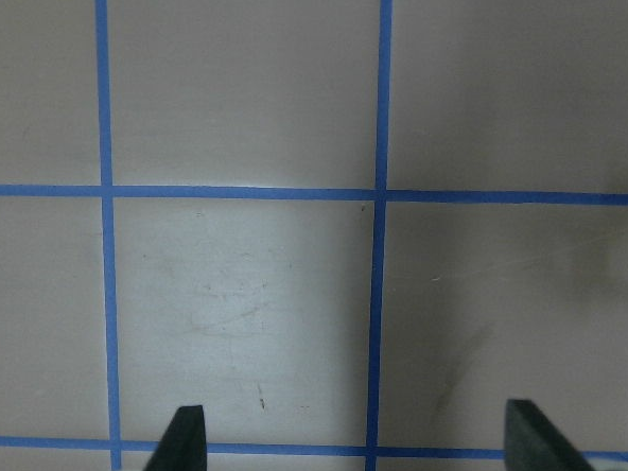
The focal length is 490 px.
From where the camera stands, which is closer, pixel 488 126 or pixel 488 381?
pixel 488 126

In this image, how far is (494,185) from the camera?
427mm

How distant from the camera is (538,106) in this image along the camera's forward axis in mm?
419

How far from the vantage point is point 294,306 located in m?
0.44

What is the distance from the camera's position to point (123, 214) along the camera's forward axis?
1.427 feet

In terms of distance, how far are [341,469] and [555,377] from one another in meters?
0.21

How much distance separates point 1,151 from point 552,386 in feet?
1.76

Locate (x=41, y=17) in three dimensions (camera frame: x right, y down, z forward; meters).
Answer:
(-0.230, -0.184, 0.414)

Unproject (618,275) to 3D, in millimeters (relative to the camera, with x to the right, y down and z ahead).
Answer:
(271, 35, 436)

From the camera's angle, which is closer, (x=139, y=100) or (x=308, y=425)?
(x=139, y=100)

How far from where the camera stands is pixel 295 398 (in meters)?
0.45

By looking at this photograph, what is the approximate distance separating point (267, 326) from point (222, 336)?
1.69 inches

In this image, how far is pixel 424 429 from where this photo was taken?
1.494 feet

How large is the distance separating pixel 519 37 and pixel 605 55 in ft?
0.24

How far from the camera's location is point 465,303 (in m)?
0.44

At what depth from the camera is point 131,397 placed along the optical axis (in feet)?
1.50

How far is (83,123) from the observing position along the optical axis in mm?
425

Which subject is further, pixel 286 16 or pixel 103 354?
pixel 103 354

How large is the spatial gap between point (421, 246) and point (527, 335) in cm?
12.7

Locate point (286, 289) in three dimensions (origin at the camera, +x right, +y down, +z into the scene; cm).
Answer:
(-2.4, 4.8, 44.1)

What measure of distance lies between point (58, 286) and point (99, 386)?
100 millimetres
